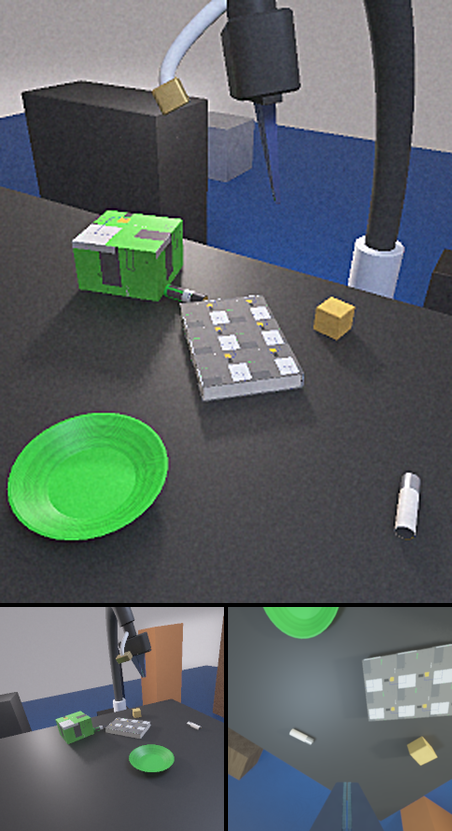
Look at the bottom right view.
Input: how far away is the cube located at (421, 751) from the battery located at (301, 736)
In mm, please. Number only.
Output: 298
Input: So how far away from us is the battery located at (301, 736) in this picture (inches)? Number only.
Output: 16.1
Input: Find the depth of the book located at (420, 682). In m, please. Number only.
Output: 0.283
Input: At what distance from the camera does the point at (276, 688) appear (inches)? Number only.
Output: 15.1
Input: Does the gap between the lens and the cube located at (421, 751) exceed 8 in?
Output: yes
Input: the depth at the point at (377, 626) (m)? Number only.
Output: 0.284
